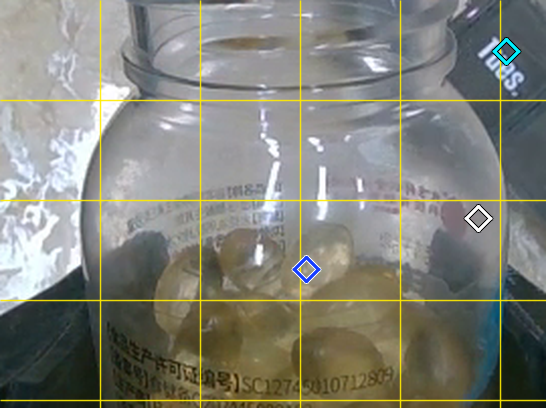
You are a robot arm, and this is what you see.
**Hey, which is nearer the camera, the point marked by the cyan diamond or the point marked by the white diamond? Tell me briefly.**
Going with the point marked by the white diamond.

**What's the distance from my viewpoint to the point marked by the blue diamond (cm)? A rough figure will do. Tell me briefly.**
Approximately 8 centimetres.

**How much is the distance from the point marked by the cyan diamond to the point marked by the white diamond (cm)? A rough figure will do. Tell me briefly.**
Close to 13 centimetres.

